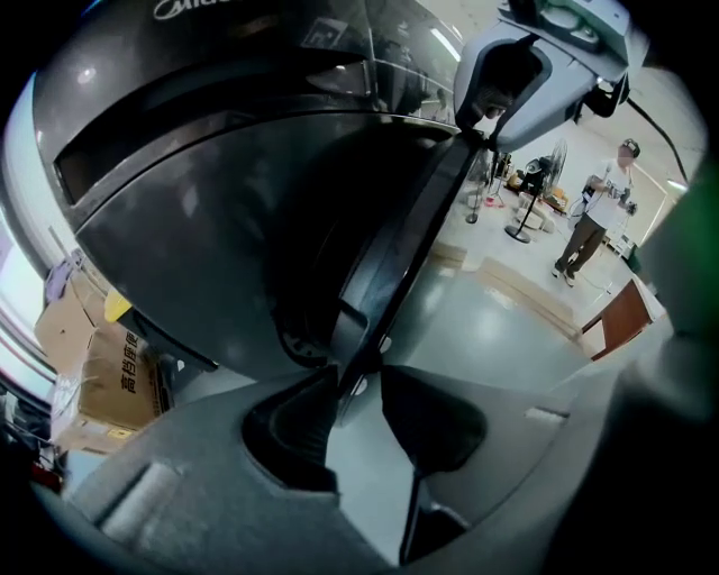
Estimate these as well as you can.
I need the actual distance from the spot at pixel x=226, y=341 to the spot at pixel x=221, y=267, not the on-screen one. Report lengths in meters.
0.082 m

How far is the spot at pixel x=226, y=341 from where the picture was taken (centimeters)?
13.8 cm

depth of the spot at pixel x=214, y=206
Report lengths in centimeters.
8.2 cm

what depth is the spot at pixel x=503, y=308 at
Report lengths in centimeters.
82.9 cm

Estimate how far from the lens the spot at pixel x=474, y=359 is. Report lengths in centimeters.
63.2 cm

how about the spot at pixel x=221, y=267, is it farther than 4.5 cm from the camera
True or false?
true

